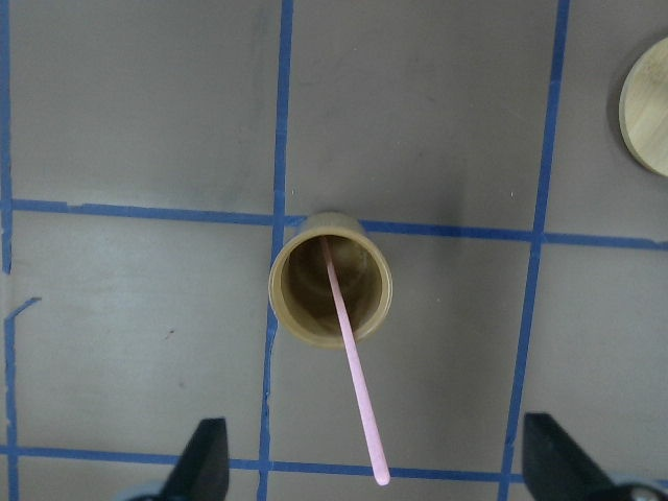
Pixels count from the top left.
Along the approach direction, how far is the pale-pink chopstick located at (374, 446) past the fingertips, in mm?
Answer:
71 mm.
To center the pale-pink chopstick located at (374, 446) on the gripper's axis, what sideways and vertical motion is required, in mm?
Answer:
6 mm to the right, 46 mm down.
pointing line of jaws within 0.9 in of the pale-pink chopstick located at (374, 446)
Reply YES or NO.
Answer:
NO.
